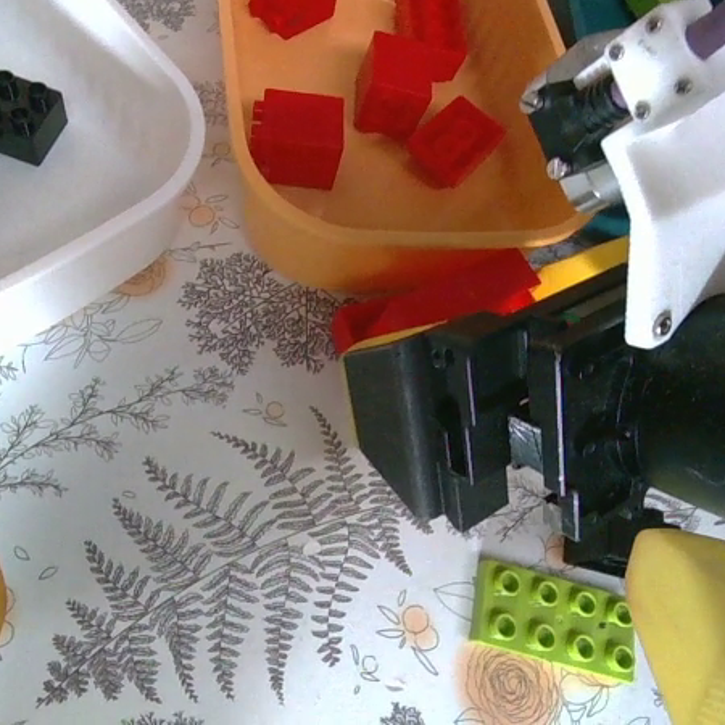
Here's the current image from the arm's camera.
### If you stood opposite the camera facing the lens, which side is the lime-green brick at 559,621 on, left or right?
1) left 2) right
1) left

### To set a cup down right next to the lime-green brick at 559,621, which side of the image should it go on, left or right?
1) right 2) left
1) right

